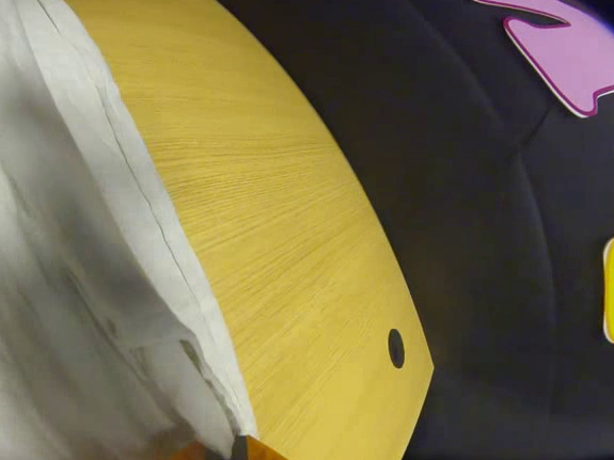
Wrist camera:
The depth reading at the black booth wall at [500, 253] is 45.0 cm.
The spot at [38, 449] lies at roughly 7.4 cm from the camera.
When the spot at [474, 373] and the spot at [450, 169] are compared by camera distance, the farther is the spot at [474, 373].
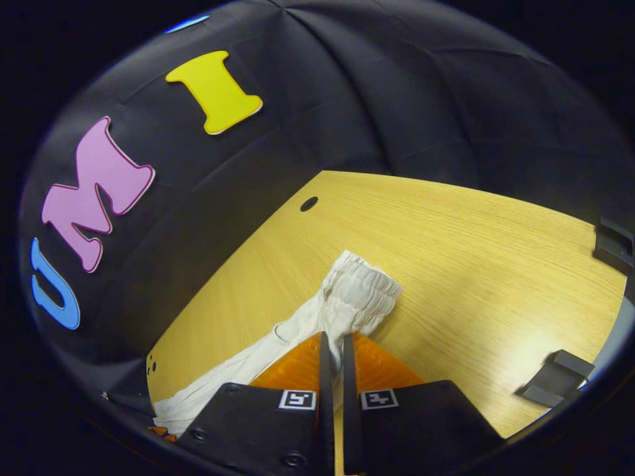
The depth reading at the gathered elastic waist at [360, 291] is 14.9 cm.
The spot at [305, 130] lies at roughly 59.0 cm from the camera.
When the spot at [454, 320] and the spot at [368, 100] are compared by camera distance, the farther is the spot at [368, 100].
